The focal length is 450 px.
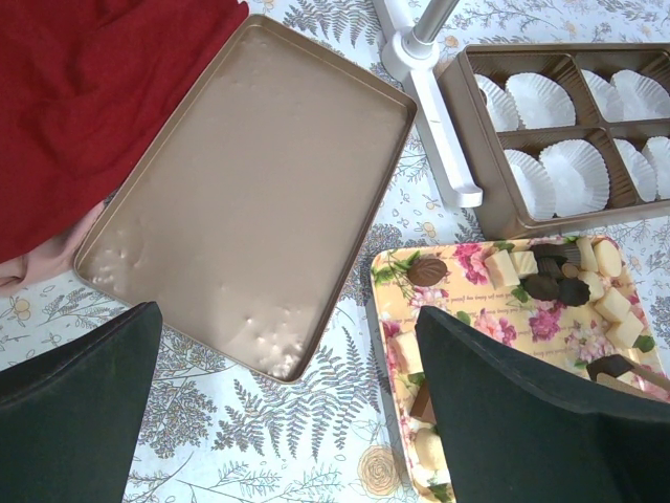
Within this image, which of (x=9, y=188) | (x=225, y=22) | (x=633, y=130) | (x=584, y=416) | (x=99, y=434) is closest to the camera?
(x=584, y=416)

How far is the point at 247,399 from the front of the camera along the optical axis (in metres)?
0.350

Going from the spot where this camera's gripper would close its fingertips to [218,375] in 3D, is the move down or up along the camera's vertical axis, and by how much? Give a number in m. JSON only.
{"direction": "down", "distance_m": 0.078}

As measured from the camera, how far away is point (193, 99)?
0.414 m

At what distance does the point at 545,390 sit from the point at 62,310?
34.7 cm

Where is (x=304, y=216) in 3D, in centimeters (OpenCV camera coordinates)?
(-2.9, -3.2, 41.6)

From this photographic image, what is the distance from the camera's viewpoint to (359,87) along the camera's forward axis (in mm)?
483

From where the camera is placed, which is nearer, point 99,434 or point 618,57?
point 99,434

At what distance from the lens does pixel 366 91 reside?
1.588 ft

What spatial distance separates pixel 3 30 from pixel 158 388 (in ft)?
1.056

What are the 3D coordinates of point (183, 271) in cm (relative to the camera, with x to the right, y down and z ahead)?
(-12.6, 1.7, 36.5)

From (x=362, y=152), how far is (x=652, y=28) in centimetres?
53.3

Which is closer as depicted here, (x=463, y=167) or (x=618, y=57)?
(x=463, y=167)

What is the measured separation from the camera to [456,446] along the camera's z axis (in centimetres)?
11.6

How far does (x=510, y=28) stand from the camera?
0.592 meters

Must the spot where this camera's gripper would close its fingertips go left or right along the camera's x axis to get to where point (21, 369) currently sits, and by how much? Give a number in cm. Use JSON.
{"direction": "left", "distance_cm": 4.8}

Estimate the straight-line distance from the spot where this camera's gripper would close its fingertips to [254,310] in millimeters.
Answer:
234

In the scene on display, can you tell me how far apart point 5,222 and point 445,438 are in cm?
33.7

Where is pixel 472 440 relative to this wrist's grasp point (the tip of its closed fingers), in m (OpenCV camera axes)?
(0.047, 0.023, -0.042)

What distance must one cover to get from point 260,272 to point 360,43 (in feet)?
0.959

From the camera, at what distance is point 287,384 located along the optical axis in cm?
36.3

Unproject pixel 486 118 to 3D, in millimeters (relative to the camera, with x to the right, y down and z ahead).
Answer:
(145, -128, 447)

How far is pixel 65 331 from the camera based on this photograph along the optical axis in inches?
12.68

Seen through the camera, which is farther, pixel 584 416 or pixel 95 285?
pixel 95 285

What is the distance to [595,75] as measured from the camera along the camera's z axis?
584mm

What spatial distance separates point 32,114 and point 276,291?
24.8 cm

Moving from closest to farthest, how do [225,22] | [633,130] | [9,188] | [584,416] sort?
[584,416], [9,188], [225,22], [633,130]
